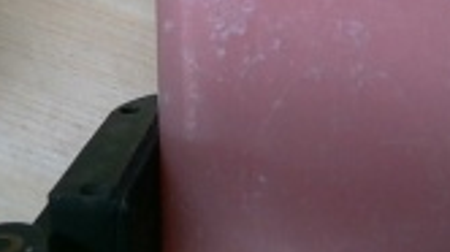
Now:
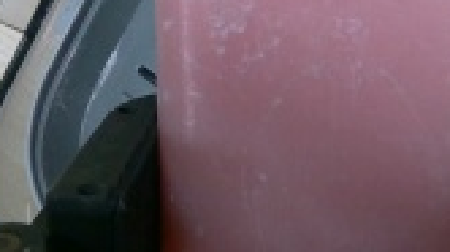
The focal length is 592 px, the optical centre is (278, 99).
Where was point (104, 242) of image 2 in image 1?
on the gripper
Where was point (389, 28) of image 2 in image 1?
moved
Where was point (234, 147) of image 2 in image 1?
moved
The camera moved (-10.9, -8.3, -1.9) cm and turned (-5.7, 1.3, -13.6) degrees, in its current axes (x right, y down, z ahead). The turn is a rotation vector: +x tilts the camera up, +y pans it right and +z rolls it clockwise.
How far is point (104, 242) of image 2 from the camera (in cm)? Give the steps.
Match in image 1: it moves with the camera, so can't triangulate
Estimated depth: about 6.9 cm
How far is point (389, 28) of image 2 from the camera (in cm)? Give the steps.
Match in image 1: it moved, so can't triangulate
Estimated depth: about 7.6 cm
